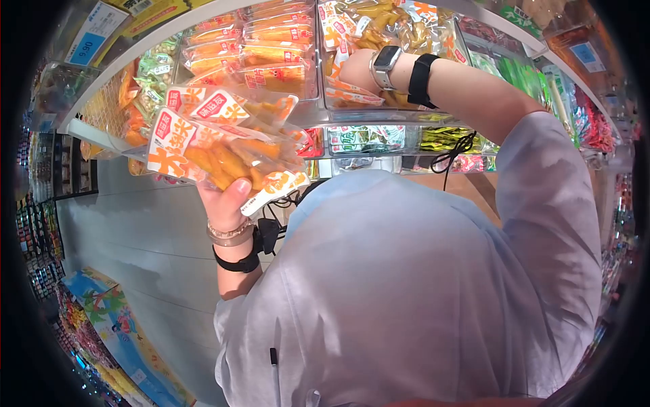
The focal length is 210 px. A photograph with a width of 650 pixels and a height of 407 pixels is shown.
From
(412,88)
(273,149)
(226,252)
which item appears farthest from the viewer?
(226,252)

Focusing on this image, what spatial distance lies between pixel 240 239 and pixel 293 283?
0.096 meters

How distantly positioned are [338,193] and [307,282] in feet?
0.577

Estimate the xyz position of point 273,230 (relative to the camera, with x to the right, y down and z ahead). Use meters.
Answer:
(-0.087, 0.060, 0.301)

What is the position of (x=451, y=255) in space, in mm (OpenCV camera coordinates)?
(94, 51, 138)

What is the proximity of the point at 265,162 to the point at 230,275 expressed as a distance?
0.210m

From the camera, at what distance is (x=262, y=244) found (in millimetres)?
300

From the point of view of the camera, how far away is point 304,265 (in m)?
0.197

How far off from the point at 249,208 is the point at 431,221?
0.183 metres

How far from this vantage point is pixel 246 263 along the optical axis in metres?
0.270

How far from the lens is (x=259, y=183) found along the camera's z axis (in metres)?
0.180

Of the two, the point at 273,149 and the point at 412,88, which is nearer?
the point at 273,149

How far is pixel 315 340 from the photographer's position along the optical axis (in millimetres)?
150

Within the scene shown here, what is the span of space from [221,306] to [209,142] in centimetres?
26.9

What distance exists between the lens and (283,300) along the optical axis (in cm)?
18.8

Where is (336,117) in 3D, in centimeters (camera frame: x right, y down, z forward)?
(0.9, -13.9, 37.8)

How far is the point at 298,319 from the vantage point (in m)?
0.169

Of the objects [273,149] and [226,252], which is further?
[226,252]

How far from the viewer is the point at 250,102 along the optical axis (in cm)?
16.9

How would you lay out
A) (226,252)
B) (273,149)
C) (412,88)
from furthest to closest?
(226,252)
(412,88)
(273,149)

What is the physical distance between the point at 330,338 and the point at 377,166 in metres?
0.854

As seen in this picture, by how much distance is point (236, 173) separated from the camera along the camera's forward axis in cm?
16.3

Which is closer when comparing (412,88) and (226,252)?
(412,88)
